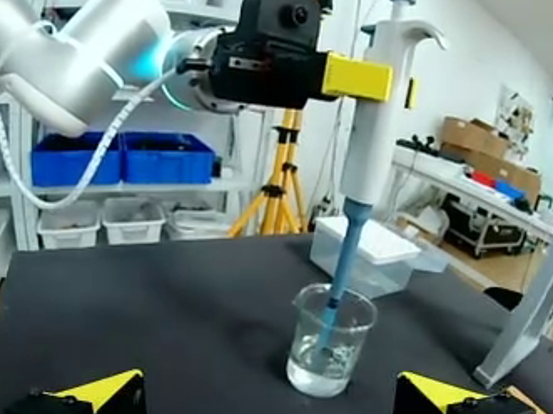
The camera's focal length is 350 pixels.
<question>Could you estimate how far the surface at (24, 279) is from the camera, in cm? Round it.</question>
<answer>34cm.</answer>
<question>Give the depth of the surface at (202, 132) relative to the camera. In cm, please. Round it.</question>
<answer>213cm.</answer>
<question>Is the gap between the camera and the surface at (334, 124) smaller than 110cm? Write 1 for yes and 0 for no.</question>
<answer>0</answer>
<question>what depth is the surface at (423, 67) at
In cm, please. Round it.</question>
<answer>282cm.</answer>
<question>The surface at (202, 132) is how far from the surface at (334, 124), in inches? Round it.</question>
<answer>39in.</answer>
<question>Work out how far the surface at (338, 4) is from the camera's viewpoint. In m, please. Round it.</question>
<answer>2.23m.</answer>
